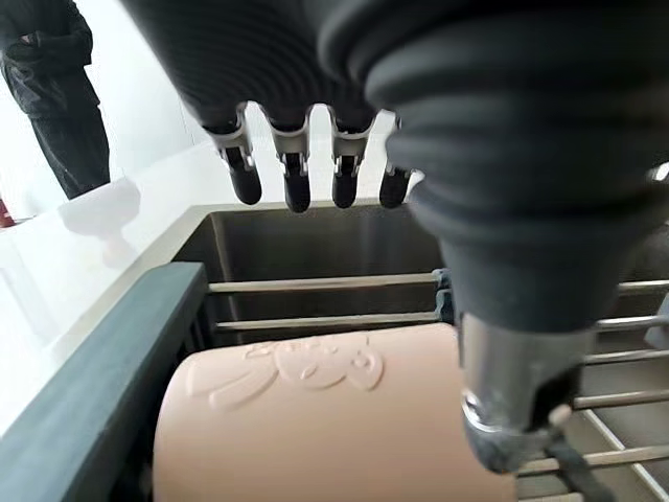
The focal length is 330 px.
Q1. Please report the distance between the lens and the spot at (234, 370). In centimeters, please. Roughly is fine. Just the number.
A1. 11

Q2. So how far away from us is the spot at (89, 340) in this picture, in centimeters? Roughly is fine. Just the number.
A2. 12

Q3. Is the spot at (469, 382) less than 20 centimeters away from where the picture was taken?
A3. Yes

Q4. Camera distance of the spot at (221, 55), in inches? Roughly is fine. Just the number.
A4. 3

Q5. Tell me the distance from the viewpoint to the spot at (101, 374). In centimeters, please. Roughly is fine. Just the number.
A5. 11

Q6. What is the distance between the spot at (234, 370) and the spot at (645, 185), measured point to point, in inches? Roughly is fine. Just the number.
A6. 4

